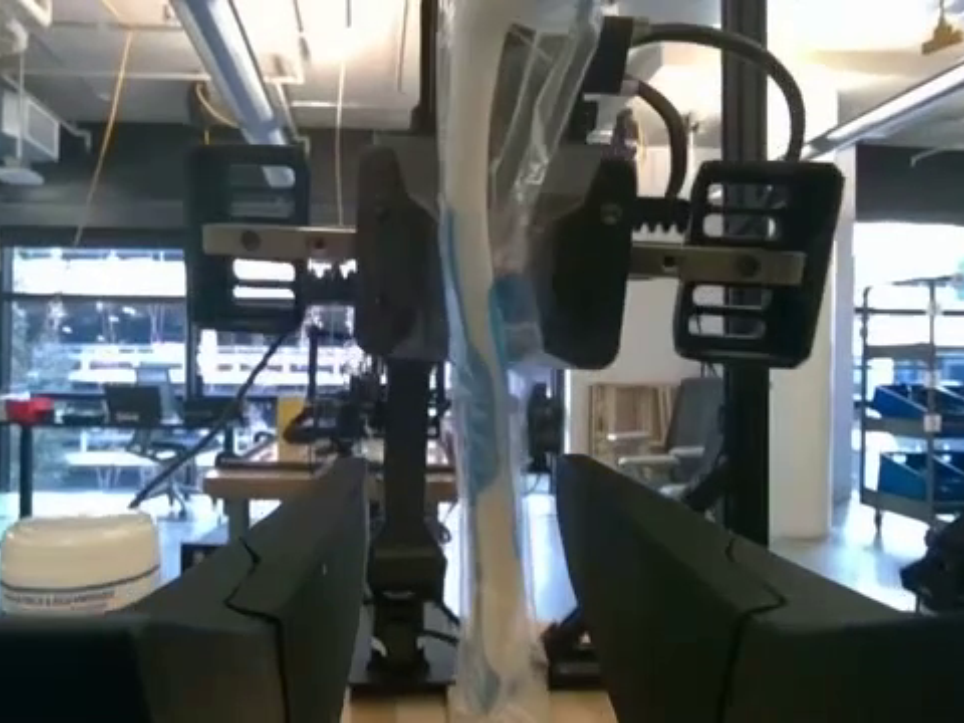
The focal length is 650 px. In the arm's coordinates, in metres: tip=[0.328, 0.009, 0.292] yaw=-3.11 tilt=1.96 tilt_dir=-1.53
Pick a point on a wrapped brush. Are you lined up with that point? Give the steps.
Wrapped brush: at (487, 404)
Spot straight below the gripper: (471, 480)
Offset right in the picture ≈ 0.002 m
Offset up in the picture ≈ -0.001 m
Picture right, in the arm's axes = (cos(yaw), sin(yaw)) = (cos(-3.11), sin(-3.11)) = (-1.000, -0.032)
Picture up, in the arm's axes = (-sin(yaw), cos(yaw)) = (0.032, -1.000)
Move = offset right × picture right + offset up × picture up = 0.002 × (-1.000, -0.032) + (-0.001) × (0.032, -1.000) = (-0.002, 0.001) m
New position = tip + move = (0.328, 0.009) + (-0.002, 0.001) = (0.326, 0.010) m
Distance to move = √((-0.002)² + 0.001²) = 0.002 m
Lined up (within 0.02 m)? 0.002 < 0.02, so yes
